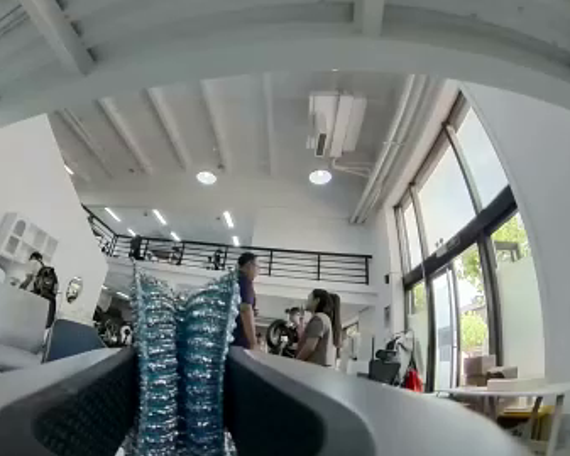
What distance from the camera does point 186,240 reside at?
7.091 metres

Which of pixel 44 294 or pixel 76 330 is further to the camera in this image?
pixel 44 294

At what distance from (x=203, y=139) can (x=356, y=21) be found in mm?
5874

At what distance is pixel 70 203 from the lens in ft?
11.036

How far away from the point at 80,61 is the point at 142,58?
52.6 cm

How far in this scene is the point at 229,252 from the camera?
693.5 cm

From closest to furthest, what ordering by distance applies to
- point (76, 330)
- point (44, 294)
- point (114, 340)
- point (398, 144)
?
point (76, 330)
point (44, 294)
point (114, 340)
point (398, 144)

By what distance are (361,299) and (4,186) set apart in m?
7.388

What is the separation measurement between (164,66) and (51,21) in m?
0.862

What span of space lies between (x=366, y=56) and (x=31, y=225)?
14.094 feet

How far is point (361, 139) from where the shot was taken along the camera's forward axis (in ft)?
19.252

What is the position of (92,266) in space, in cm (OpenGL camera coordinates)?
(-372.8, -79.9, -403.9)

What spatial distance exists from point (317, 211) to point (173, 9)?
244.16 inches

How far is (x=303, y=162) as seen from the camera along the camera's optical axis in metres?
6.796

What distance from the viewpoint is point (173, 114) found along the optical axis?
5.676 meters

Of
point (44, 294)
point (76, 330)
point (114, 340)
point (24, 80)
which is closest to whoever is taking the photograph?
point (76, 330)

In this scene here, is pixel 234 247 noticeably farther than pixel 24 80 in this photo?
Yes

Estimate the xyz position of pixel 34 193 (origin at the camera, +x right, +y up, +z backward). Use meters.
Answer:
(-3.603, 0.544, -2.542)

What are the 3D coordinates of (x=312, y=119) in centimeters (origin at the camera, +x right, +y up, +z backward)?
(61.0, 211.7, -502.9)

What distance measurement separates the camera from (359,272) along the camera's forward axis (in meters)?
6.716

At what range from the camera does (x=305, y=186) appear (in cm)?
734.5

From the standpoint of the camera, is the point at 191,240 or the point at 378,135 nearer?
the point at 378,135

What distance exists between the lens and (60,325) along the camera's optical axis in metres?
0.795
